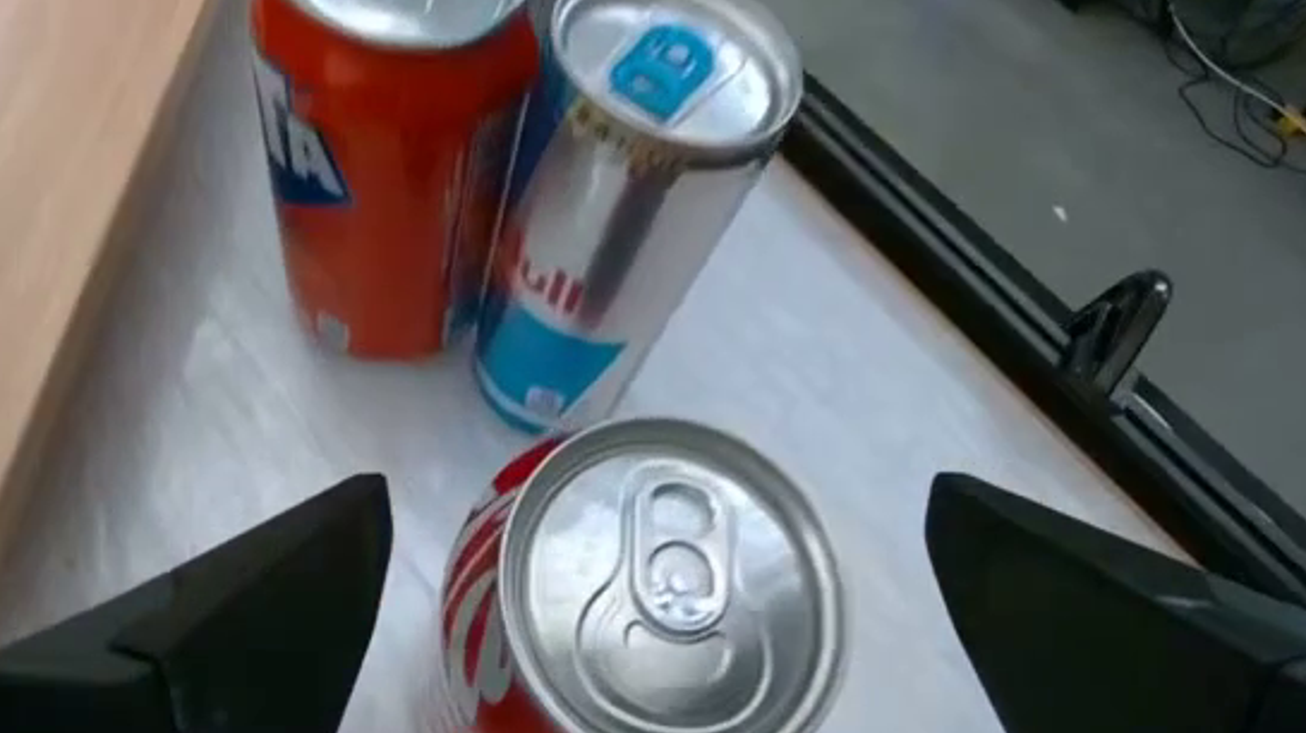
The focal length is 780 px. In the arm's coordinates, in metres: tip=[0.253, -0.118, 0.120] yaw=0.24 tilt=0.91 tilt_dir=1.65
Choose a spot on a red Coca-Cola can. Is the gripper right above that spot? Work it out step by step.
Red Coca-Cola can: at (641, 619)
Going straight down, the gripper lands at: (647, 547)
Offset right in the picture ≈ -0.001 m
Offset up in the picture ≈ -0.010 m
Picture right, in the arm's axes = (cos(yaw), sin(yaw)) = (cos(0.24), sin(0.24)) = (0.971, 0.238)
Picture up, in the arm's axes = (-sin(yaw), cos(yaw)) = (-0.238, 0.971)
Move = offset right · picture right + offset up · picture up = -0.001 · (0.971, 0.238) + (-0.010) · (-0.238, 0.971) = (0.001, -0.010) m
Target = tip + move = (0.253, -0.118) + (0.001, -0.010) = (0.254, -0.128) m
Length of the move = √(0.001² + (-0.010)²) = 0.010 m
Lined up (within 0.02 m)? 0.010 < 0.02, so yes
